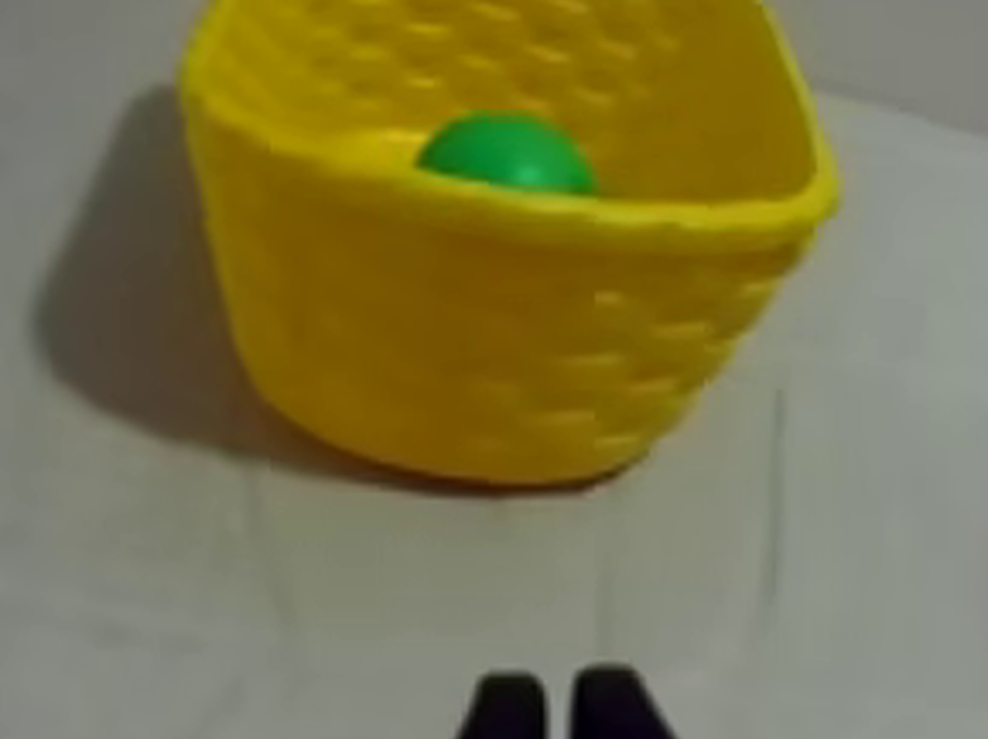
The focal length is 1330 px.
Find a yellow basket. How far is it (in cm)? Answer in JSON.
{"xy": [490, 347], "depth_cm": 35.9}
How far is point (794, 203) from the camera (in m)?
0.352
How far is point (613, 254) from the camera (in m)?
0.335
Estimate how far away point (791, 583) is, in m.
0.416
